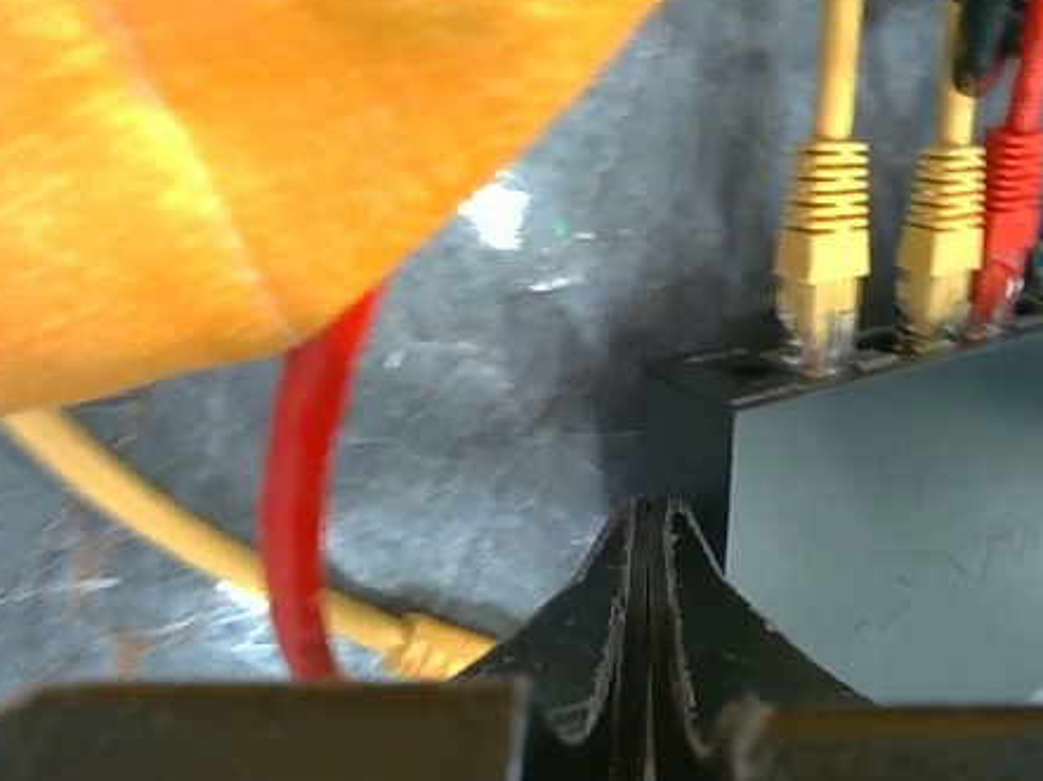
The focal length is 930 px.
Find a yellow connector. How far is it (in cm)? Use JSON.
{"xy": [822, 246], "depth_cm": 15.1}
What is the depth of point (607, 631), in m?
0.09
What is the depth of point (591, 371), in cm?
16.6
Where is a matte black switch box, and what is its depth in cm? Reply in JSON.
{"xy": [947, 522], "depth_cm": 17.7}
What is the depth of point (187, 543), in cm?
13.7
